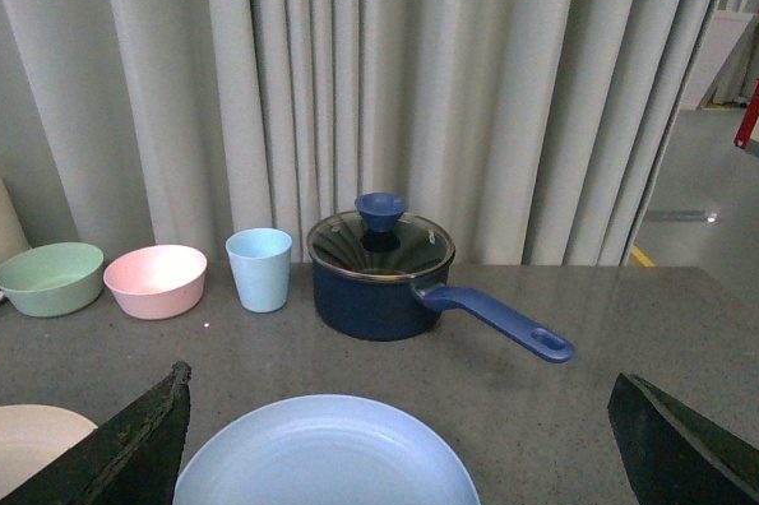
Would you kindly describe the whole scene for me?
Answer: Several pieces of kitchenware, including a dark blue saucepan with a glass lid, a light blue cup, bowls and plates, rest on a grey-brown table. Pale grey curtains hang behind the table, and a grey floor is visible past them on the right. Two dark gripper fingers reach in from the lower left and lower right.
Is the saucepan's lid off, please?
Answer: No, it's on the pan.
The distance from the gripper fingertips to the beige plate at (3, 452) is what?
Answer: The gap is 44.9 cm.
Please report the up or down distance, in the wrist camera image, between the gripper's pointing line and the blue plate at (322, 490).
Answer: That's 27.6 cm down, gripper frame.
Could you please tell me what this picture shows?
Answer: It shows plates, bowls, a cup and a lidded saucepan on a grey-brown tabletop in front of a curtain, with dark gripper fingers at the edges.
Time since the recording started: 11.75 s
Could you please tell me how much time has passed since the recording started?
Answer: 11.75 s
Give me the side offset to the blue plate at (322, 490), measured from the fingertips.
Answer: I'd say 3.3 cm left.
